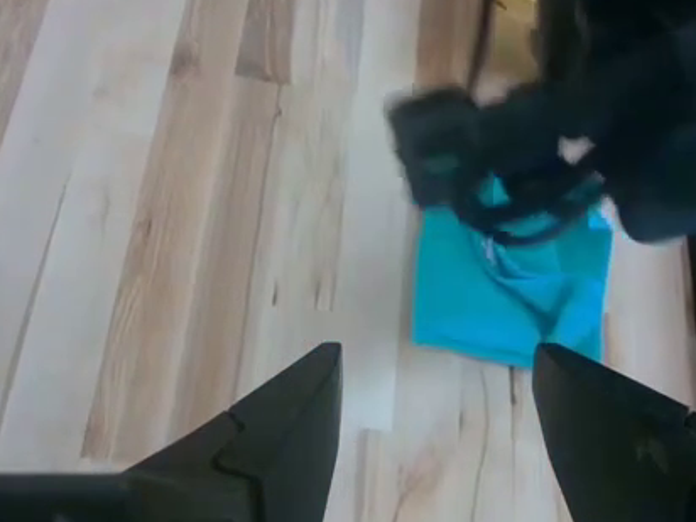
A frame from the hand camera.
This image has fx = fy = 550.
Operator: What is the distance between the camera and the teal towel seen at (511, 291) in millimetres? Answer in JSON.
Robot: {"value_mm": 359}
Operator: What is the distance between the camera and pixel (41, 149) in millimetres? Answer in JSON.
Robot: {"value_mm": 361}
Operator: What is the distance between the camera and pixel (402, 245) in millimetres? Answer in JSON.
Robot: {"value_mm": 375}
Operator: What is the distance between the camera and pixel (462, 0) in millimetres? Answer in JSON.
Robot: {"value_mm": 448}
Operator: What is the distance between the camera and pixel (502, 450) in millimetres? Answer in JSON.
Robot: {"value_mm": 343}
Operator: What is the distance between the camera and pixel (407, 462) in millimetres? Answer in JSON.
Robot: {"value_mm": 333}
Operator: For this image, determine the depth of pixel (467, 480). [millimetres] Answer in JSON.
Robot: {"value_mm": 334}
Operator: need distance the teal towel seen at (511, 291) to pixel (462, 0)
[millimetres] Answer in JSON.
Robot: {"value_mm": 251}
